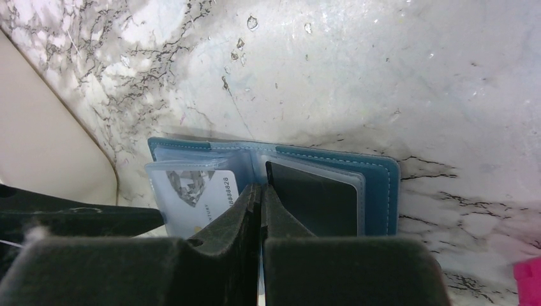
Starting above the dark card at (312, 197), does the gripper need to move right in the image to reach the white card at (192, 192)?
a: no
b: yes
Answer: a
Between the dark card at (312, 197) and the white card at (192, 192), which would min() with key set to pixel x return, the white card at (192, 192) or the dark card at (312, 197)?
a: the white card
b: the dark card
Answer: a
